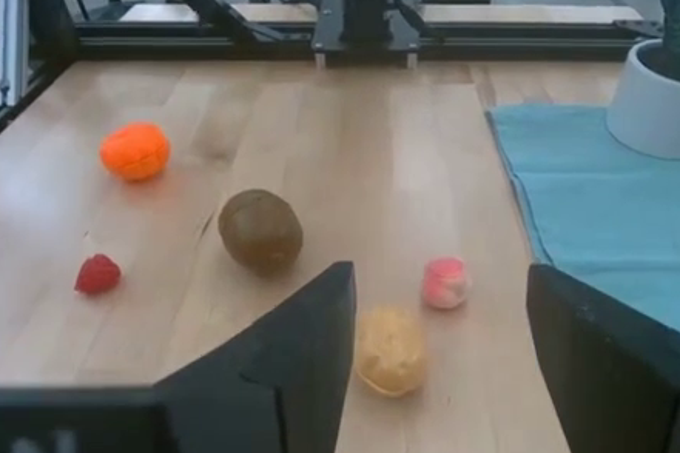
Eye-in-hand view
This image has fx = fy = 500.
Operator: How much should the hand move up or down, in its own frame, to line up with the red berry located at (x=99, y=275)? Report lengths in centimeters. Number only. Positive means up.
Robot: -9.8
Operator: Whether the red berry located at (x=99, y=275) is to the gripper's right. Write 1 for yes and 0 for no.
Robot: 0
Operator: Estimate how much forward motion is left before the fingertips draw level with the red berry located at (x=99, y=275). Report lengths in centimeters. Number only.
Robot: 19.5
